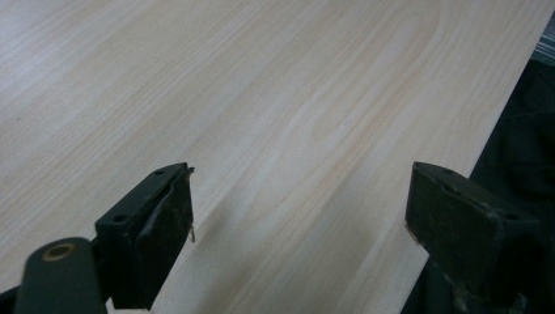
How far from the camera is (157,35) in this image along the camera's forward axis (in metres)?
0.16

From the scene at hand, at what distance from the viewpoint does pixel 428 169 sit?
0.283 ft

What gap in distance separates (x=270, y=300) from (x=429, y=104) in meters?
0.12

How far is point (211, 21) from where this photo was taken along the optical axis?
0.16 metres

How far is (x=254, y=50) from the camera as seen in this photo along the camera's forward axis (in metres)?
0.15

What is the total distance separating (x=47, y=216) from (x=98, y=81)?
0.228 feet

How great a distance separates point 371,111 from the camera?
0.464 ft

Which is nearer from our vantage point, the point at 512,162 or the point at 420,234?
the point at 420,234

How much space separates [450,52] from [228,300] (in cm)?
16.7

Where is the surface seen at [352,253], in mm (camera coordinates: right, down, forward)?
(31, 40, 118)

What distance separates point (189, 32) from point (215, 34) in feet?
0.05

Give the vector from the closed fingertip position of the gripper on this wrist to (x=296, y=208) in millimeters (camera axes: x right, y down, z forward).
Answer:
(-1, 15, 11)

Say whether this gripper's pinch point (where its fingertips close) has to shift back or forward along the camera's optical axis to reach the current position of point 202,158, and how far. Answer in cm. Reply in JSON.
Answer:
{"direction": "forward", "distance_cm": 1.8}

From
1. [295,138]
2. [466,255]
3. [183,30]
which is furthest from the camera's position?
[183,30]

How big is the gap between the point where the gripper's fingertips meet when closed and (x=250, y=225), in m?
0.03

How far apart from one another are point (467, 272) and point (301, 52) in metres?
0.12

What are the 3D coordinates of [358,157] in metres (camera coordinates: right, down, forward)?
(0.037, 0.000, 0.133)

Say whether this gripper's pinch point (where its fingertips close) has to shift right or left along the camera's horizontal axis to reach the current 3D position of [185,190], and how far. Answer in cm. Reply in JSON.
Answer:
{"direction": "left", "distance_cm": 3.9}

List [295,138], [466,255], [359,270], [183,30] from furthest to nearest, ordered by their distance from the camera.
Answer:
1. [183,30]
2. [295,138]
3. [359,270]
4. [466,255]

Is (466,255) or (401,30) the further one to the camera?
(401,30)

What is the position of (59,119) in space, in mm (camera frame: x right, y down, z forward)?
(-107, -18, 138)

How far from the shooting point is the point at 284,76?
14.8 cm

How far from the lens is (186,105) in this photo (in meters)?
0.14

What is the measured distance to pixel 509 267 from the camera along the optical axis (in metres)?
0.06

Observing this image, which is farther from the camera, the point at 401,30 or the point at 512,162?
the point at 401,30

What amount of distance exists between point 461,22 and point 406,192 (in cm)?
11.1

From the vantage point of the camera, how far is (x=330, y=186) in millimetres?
128
